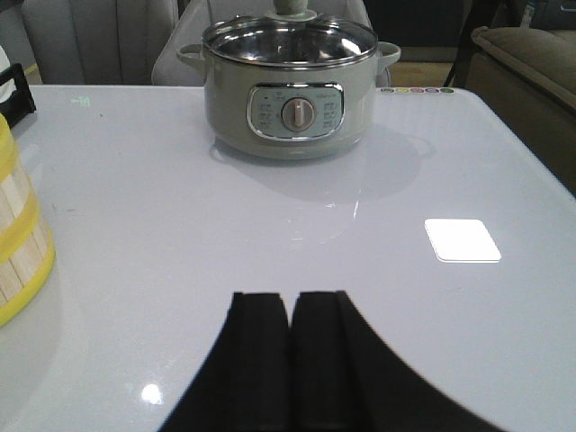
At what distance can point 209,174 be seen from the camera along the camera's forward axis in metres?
0.587

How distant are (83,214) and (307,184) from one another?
0.269 meters

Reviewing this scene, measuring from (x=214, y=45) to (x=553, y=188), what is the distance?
0.473m

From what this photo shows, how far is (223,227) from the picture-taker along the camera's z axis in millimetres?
495

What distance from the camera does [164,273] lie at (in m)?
0.435

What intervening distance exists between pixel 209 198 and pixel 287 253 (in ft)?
0.459

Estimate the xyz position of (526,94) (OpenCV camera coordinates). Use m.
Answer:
(0.699, -0.321, 1.297)

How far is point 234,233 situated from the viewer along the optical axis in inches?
19.05

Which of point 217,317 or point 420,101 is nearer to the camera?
point 217,317

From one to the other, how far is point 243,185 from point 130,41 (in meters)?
1.138

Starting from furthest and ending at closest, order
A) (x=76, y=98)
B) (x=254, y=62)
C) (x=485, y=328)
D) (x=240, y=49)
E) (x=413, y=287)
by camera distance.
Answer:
(x=76, y=98) > (x=240, y=49) > (x=254, y=62) > (x=413, y=287) > (x=485, y=328)

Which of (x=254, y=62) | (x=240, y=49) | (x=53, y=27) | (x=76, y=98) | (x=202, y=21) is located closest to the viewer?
(x=254, y=62)

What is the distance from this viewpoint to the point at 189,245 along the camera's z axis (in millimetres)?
468

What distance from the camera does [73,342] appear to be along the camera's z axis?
0.370 meters

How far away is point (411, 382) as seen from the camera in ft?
0.263

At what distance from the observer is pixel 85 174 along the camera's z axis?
583 mm

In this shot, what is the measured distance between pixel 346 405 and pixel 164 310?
34.3 cm

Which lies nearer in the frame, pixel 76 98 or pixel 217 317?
pixel 217 317

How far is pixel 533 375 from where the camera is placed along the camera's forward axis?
351 millimetres

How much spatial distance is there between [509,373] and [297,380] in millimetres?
330

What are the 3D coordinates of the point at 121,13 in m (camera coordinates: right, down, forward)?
(-0.535, -0.629, 1.466)

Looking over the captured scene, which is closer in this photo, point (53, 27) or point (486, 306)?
point (486, 306)

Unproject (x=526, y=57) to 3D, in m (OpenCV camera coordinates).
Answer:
(0.715, -0.441, 1.327)
